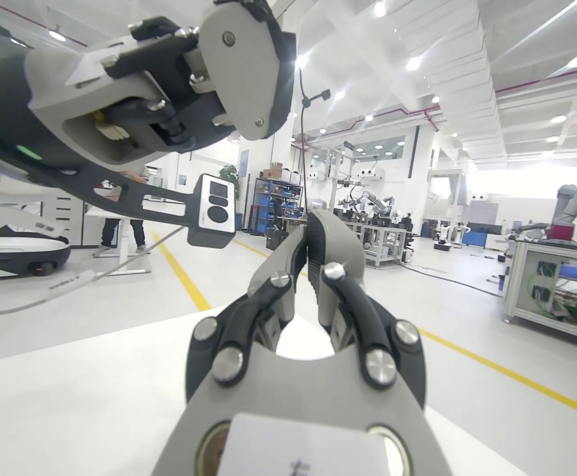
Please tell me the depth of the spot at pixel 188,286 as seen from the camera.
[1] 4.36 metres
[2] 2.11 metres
2
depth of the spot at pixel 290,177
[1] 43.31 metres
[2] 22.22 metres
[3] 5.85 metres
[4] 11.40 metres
3
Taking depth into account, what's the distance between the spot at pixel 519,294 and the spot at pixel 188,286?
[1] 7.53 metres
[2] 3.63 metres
2
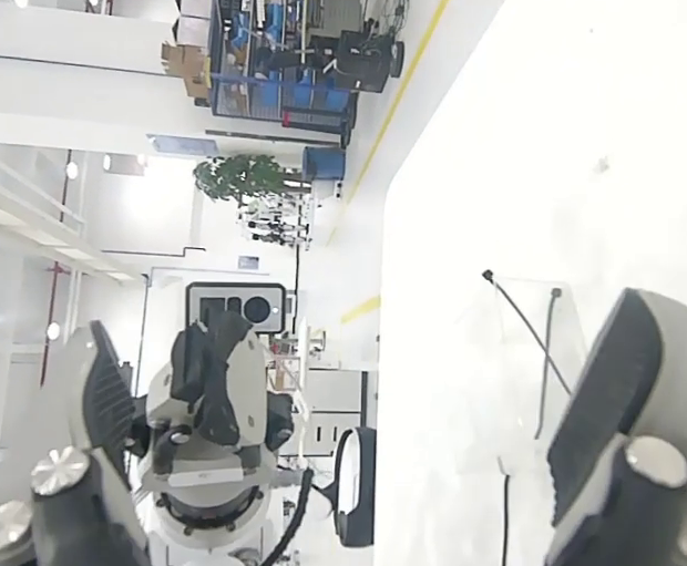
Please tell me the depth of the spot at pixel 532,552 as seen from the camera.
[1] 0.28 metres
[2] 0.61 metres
1
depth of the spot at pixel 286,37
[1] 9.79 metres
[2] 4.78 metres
2
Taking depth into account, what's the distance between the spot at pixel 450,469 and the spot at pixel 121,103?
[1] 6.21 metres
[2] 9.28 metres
1
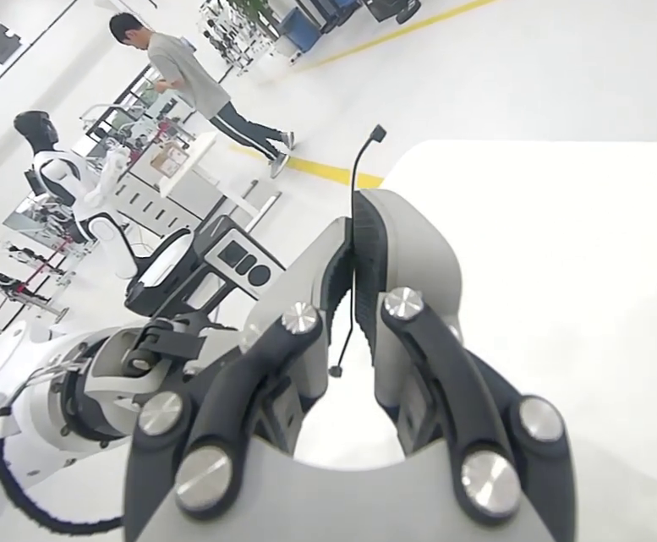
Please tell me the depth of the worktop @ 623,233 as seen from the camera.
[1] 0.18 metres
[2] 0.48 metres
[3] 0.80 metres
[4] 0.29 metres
4
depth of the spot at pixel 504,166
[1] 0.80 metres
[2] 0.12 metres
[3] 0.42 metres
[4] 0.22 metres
3
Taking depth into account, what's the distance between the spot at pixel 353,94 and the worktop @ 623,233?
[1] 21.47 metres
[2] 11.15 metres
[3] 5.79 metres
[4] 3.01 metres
4
